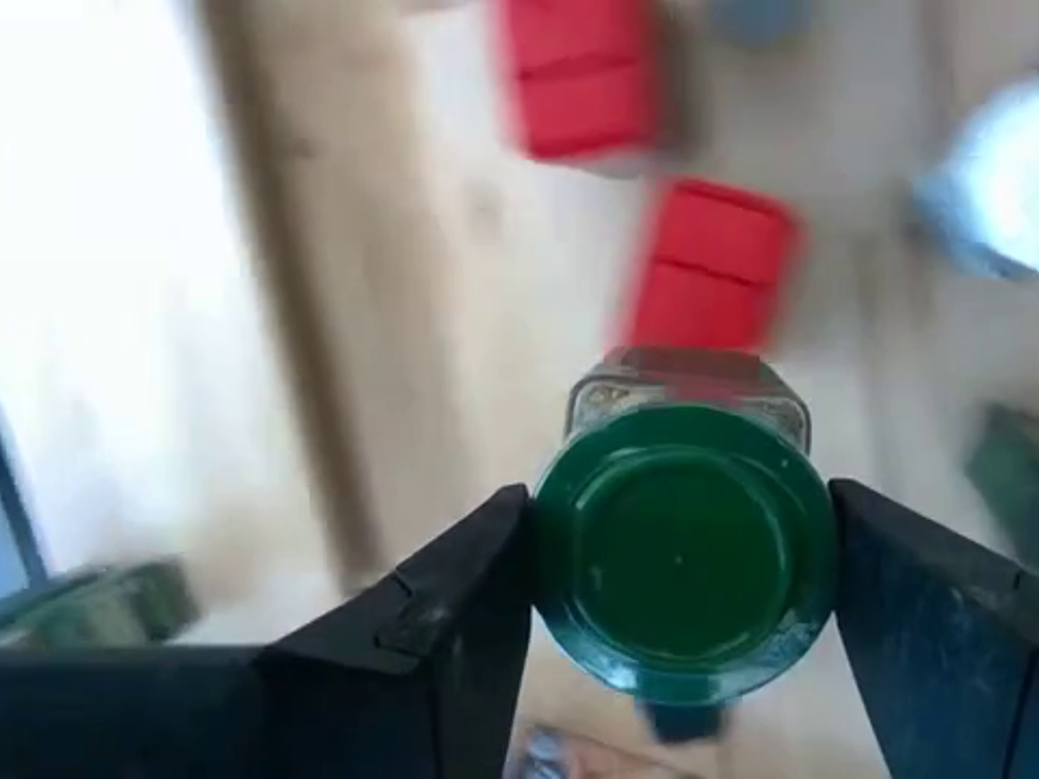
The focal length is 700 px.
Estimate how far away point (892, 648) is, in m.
0.083
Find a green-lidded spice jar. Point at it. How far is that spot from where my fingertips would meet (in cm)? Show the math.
Where the fingertips would meet: pixel (674, 517), depth ≈ 11.0 cm
Green-lidded spice jar: pixel (680, 531), depth ≈ 9.3 cm
Forward = object depth − fingertip depth = 9.3 − 11.0 = -1.7 cm
Right of the fingertips ≈ -0.1 cm
Down from the fingertips ≈ -0.1 cm
Distance = √(forward² + right² + down²) = √((-1.7)² + (-0.1)² + (-0.1)²) = 1.7 cm
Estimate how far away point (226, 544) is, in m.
0.350
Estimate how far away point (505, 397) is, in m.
0.338
